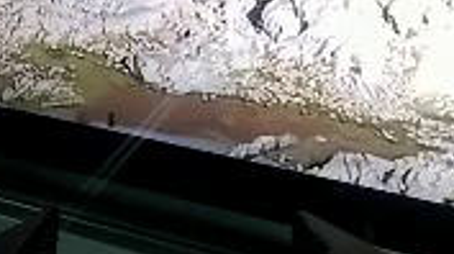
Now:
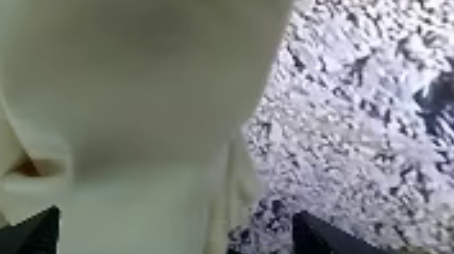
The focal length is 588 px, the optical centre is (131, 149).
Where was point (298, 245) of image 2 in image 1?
on the gripper
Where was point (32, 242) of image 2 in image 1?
on the gripper
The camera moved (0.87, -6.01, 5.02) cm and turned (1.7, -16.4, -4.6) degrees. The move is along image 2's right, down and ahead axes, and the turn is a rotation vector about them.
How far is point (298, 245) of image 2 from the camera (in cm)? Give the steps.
In image 1: it moves with the camera, so can't triangulate
Estimated depth ≈ 15.9 cm
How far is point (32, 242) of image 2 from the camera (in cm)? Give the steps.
In image 1: it moves with the camera, so can't triangulate
Estimated depth ≈ 14.1 cm
